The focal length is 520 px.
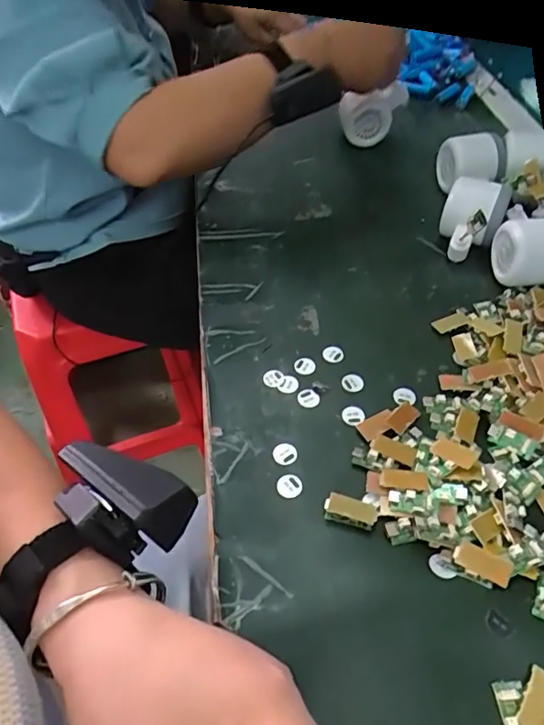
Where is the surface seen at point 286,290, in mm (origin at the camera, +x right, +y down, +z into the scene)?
(14, -69, 502)

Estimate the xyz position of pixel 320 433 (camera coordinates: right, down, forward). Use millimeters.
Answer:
(36, 53, 387)

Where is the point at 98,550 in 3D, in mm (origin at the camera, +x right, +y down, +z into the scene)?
(-77, 83, 231)

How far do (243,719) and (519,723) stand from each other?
0.177 m

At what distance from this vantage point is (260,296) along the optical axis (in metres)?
0.497

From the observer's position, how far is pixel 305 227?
0.588m

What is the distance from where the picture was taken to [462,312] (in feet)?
1.563

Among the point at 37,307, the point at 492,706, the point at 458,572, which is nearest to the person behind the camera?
the point at 492,706

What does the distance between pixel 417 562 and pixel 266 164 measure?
52.7 centimetres

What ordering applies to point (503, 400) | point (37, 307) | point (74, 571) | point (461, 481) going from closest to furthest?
point (74, 571) < point (461, 481) < point (503, 400) < point (37, 307)

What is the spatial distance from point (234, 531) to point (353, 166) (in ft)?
1.948

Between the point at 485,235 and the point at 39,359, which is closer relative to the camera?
the point at 485,235

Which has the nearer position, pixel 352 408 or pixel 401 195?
pixel 352 408

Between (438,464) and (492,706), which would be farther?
(438,464)

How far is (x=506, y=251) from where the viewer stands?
0.493 meters

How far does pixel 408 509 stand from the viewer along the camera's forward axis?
34.1 centimetres

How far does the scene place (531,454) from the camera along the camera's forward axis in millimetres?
375

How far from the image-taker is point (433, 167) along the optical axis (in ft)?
2.154

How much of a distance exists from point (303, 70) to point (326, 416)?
393 millimetres

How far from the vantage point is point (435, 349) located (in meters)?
0.453

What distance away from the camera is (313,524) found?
34.1 cm

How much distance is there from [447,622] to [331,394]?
178 millimetres

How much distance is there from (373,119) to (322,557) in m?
0.608
